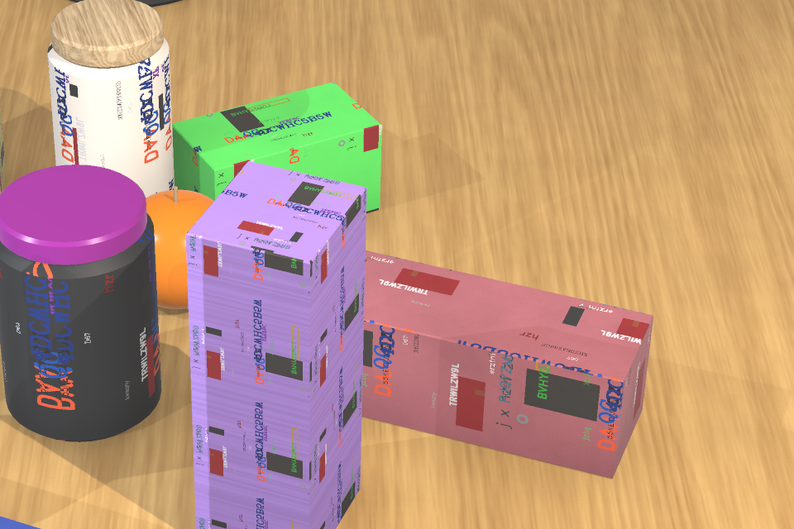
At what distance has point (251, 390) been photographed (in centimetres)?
104.0

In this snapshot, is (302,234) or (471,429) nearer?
(302,234)

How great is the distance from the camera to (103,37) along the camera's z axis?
1255mm

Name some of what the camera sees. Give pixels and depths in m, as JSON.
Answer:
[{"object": "box", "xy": [502, 364], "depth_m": 1.148}]

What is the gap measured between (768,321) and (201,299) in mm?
428

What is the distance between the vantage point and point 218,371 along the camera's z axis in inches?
40.99

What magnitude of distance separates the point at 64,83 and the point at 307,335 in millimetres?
335

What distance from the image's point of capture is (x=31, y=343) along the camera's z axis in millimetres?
1139

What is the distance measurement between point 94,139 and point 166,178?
0.203ft

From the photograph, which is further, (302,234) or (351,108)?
(351,108)

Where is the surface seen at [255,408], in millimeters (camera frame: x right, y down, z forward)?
(-71, 72, 1046)

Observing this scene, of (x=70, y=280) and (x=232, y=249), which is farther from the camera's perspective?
(x=70, y=280)

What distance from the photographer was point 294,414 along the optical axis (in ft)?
3.406

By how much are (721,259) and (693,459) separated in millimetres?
208

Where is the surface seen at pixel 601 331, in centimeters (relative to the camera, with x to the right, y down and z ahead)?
(11.4, 3.8, 116.3)

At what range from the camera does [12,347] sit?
1.152 m

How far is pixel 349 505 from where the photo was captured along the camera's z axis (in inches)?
44.82

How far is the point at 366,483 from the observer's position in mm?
1157
